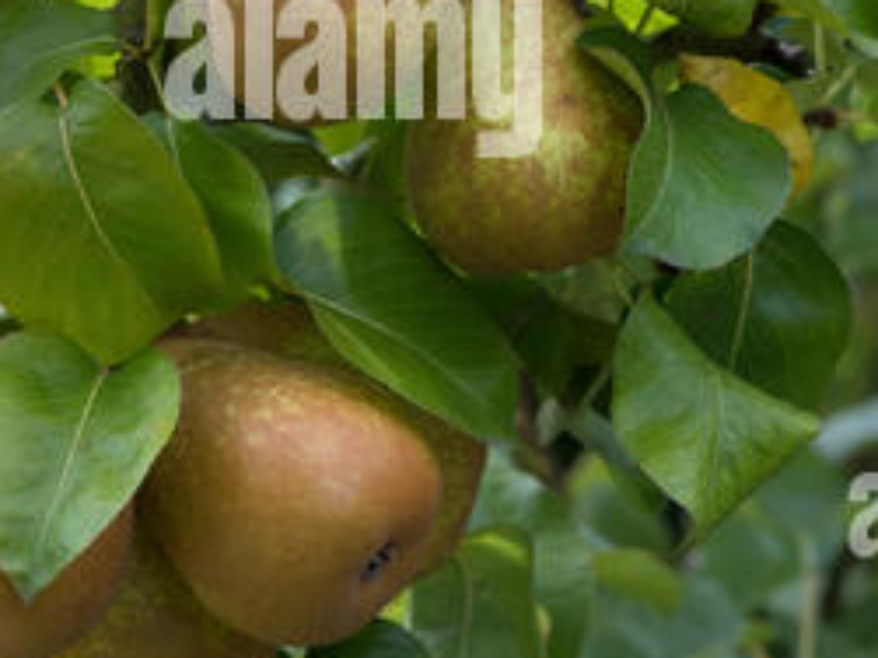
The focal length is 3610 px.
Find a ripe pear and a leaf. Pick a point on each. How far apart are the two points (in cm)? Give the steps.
Ripe pear: pixel (295, 491), depth: about 80.1 cm
Leaf: pixel (85, 225), depth: about 80.9 cm
Gap in the image plane: about 7.5 cm
Depth gap = 80.9 - 80.1 = 0.8 cm
Straight-line distance = sqrt(gap in the image plane^2 + depth gap^2) = sqrt(7.5^2 + 0.8^2) = 7.5 cm
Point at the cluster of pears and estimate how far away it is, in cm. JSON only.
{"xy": [194, 540], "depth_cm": 81.4}
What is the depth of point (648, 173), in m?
0.811
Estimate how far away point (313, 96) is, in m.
0.800
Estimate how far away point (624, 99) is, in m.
0.848
